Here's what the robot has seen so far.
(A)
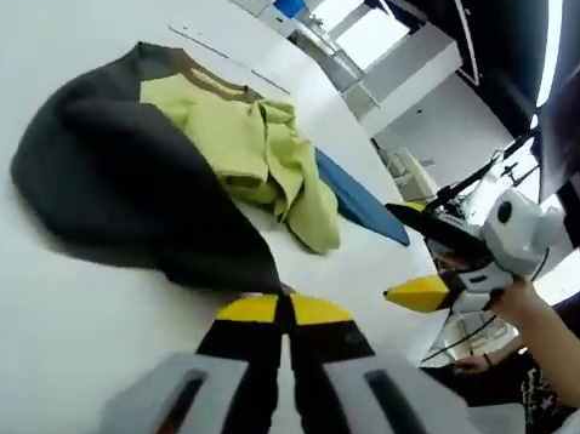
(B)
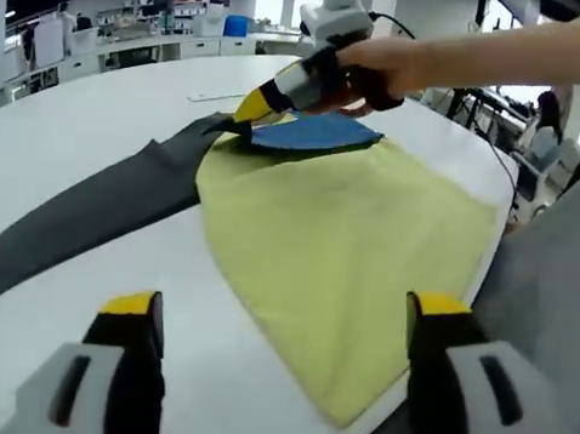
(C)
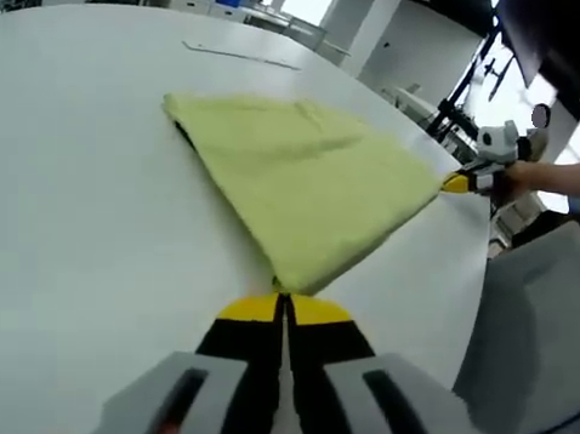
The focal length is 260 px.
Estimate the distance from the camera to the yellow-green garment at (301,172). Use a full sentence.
The camera is separated from the yellow-green garment at (301,172) by 0.7 feet.

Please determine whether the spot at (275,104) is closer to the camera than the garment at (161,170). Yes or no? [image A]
no

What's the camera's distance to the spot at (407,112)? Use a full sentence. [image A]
In camera coordinates, the spot at (407,112) has a depth of 15.6 feet.

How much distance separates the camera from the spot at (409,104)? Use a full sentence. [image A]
Measured from the camera, the spot at (409,104) is 13.4 feet away.

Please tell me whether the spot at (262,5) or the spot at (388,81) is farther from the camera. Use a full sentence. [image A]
Of the pair the spot at (262,5) and the spot at (388,81), the one farther out is the spot at (388,81).

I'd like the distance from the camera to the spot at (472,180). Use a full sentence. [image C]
From the lens, the spot at (472,180) is about 1.2 feet away.

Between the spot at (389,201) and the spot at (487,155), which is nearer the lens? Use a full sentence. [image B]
When the spot at (487,155) and the spot at (389,201) are compared by distance to the camera, the closer is the spot at (389,201).

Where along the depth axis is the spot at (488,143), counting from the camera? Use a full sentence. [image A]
The spot at (488,143) lies at roughly 12.0 feet from the camera.

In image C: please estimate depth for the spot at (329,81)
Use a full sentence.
The spot at (329,81) lies at roughly 2.0 feet from the camera.

